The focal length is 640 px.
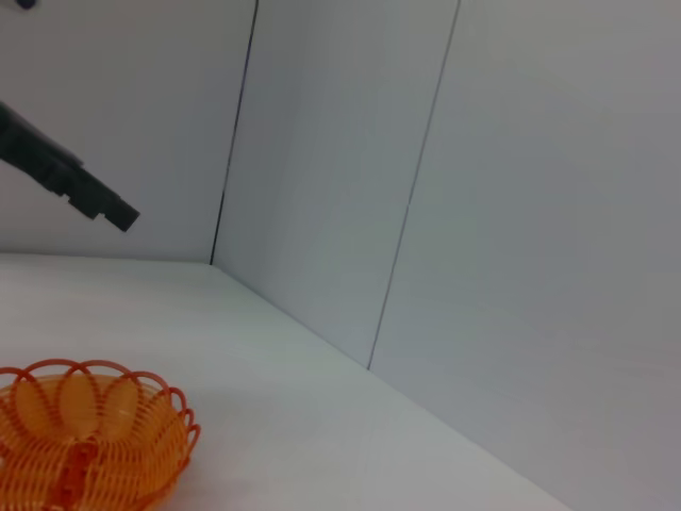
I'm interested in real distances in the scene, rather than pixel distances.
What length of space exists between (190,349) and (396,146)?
0.284 meters

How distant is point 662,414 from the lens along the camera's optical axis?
435 millimetres

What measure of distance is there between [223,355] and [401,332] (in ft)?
0.579

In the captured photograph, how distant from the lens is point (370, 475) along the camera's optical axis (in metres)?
0.477

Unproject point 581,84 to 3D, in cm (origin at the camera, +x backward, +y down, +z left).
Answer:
(-48.1, -12.8, -17.3)

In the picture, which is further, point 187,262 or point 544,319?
point 187,262

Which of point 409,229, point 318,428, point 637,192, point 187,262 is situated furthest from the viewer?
point 187,262

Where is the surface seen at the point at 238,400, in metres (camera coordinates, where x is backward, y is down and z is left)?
(-0.546, 0.122, 0.092)

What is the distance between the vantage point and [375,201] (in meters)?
0.669

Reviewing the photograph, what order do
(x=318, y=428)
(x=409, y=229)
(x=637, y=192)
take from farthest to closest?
(x=409, y=229) > (x=318, y=428) > (x=637, y=192)

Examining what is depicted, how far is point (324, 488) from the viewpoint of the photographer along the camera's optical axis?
446mm

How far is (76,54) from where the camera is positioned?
768mm

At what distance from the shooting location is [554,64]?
0.500m

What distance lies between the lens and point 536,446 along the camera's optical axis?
1.685 ft

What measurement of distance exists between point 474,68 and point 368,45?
15.5 cm

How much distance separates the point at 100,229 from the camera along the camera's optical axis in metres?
0.854

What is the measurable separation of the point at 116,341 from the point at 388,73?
37.2 cm

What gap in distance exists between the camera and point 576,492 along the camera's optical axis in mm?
487

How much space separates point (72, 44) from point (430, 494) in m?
0.639

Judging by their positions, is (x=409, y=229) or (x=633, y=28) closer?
(x=633, y=28)

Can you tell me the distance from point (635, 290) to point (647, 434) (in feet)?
0.323

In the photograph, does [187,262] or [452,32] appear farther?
[187,262]

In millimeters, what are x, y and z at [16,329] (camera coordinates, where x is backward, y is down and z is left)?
(-589, 65, 299)
